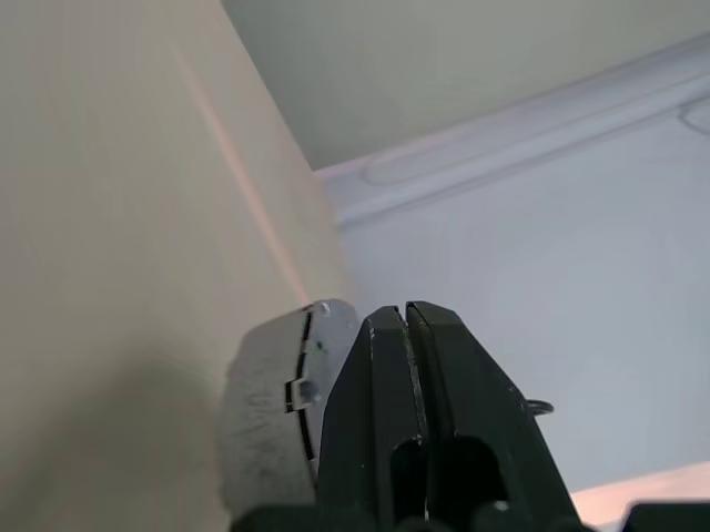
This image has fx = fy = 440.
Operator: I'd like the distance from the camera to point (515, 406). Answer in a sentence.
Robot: Measured from the camera, point (515, 406) is 0.065 m away.
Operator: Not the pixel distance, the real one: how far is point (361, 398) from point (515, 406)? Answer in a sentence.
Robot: Measured in 3D, the distance from point (361, 398) to point (515, 406) is 0.023 m.
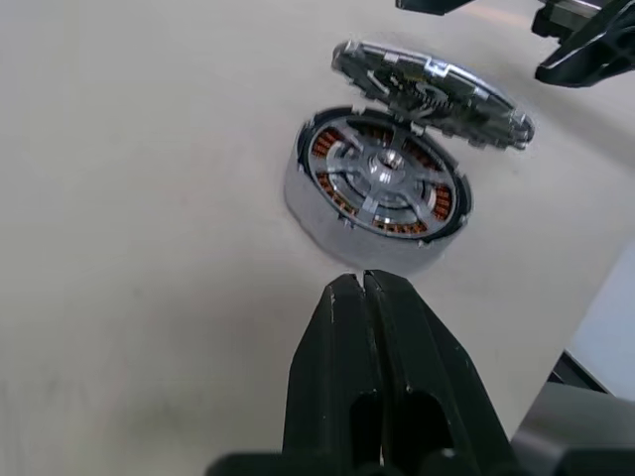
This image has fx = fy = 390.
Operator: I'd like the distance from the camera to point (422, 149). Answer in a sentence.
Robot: Measured from the camera, point (422, 149) is 0.193 m away.
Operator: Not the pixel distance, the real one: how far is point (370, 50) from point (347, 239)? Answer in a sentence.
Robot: Measured in 3D, the distance from point (370, 50) to point (347, 239) is 0.074 m.
